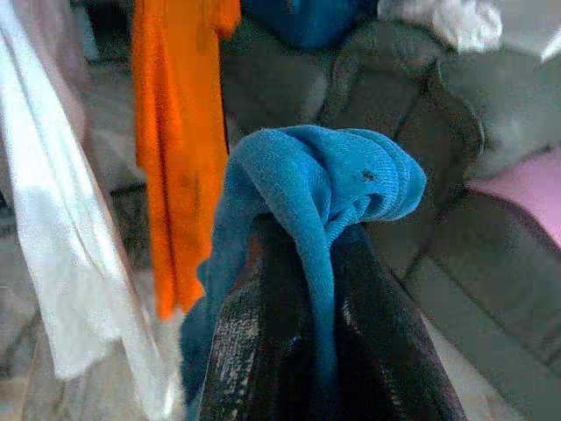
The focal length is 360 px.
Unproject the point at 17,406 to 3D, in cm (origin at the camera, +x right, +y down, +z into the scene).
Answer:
(-48.6, 36.2, 64.8)

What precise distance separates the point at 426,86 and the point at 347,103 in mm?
210

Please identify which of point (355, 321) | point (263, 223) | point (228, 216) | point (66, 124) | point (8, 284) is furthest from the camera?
point (8, 284)

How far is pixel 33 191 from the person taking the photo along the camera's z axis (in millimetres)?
320

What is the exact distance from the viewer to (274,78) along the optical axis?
951 mm

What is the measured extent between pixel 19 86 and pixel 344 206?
1.068 ft

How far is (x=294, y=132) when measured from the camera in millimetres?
87

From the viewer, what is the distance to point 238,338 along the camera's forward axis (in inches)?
2.27

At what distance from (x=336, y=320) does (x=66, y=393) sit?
2.670ft

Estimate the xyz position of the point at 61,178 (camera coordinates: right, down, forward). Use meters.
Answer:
(-0.207, -0.028, 0.330)

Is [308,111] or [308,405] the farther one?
[308,111]

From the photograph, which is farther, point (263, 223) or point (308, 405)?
point (263, 223)

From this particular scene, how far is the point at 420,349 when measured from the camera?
57 mm

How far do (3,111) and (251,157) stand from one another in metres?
0.308

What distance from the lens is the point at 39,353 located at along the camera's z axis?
27.94 inches

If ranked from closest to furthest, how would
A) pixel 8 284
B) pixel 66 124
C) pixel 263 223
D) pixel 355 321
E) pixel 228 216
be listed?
pixel 355 321 → pixel 263 223 → pixel 228 216 → pixel 66 124 → pixel 8 284

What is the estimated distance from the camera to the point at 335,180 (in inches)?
3.13

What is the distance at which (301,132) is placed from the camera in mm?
86

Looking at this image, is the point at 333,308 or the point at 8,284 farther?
the point at 8,284

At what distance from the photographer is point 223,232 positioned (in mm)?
112

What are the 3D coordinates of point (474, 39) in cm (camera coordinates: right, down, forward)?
(36.7, -32.2, 67.6)

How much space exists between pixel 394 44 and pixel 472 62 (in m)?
0.162

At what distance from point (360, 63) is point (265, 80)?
0.293 meters
